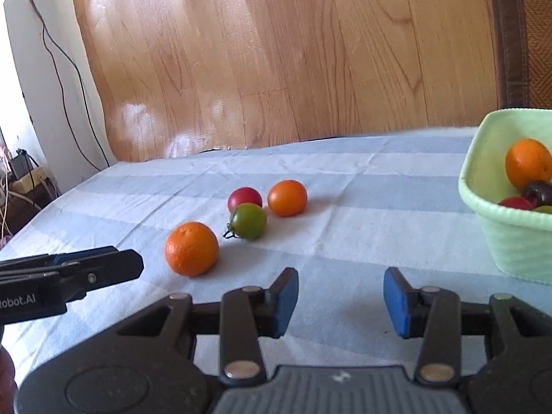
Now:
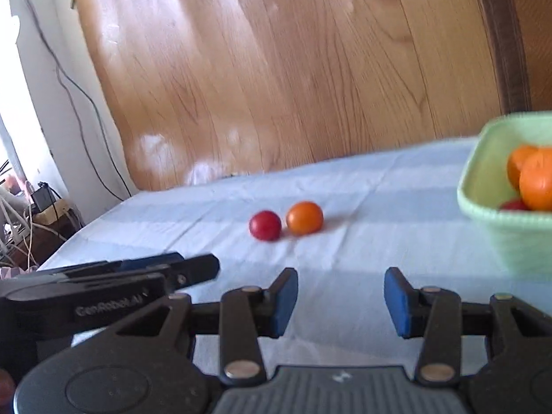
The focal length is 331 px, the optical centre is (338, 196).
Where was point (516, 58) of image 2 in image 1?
[518, 51]
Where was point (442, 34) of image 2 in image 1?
[444, 19]
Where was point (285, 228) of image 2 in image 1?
[266, 208]
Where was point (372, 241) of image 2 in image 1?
[359, 227]
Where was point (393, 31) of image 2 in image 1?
[393, 11]
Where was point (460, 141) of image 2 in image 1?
[452, 130]
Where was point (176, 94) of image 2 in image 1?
[162, 62]
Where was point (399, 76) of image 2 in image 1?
[395, 58]
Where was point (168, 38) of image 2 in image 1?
[158, 4]
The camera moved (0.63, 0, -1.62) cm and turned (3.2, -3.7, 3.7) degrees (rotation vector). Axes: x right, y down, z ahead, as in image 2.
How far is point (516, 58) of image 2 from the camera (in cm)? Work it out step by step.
Match in image 1: (518, 51)
Lens distortion: too large to triangulate
Estimated depth ≈ 30.8 cm
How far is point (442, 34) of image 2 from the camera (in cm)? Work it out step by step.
Match in image 1: (444, 19)
Lens distortion: too large to triangulate
Estimated depth ≈ 33.7 cm
